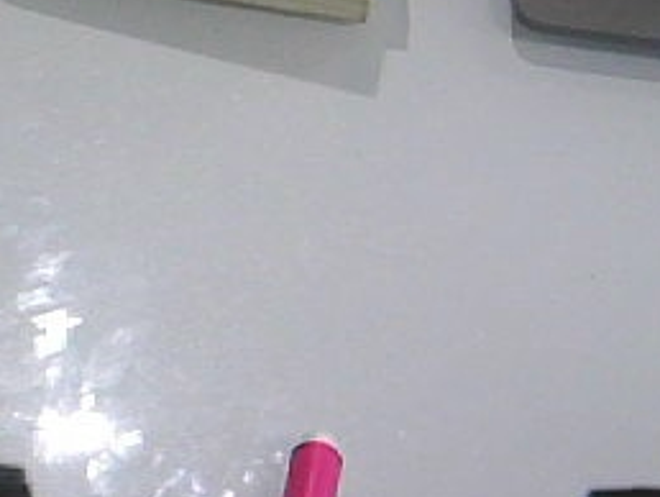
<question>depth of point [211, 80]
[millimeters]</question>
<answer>around 480 mm</answer>
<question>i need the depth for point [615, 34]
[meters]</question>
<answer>around 0.520 m</answer>
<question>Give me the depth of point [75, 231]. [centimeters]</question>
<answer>around 42.6 cm</answer>
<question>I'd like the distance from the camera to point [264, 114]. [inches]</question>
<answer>around 18.6 in</answer>
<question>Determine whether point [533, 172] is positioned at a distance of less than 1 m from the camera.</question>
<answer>yep</answer>
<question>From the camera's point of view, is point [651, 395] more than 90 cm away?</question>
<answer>nope</answer>
